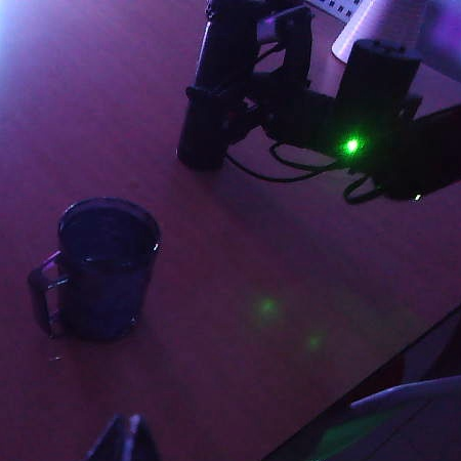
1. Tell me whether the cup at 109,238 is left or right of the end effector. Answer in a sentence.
To center on the cup at 109,238, the arm must translate left.
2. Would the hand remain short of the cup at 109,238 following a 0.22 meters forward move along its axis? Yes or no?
yes
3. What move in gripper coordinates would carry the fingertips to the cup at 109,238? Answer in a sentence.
The hand-frame displacement from the fingertips to the cup at 109,238 is 0.045 meters left, 0.099 meters down and 0.271 meters forward.
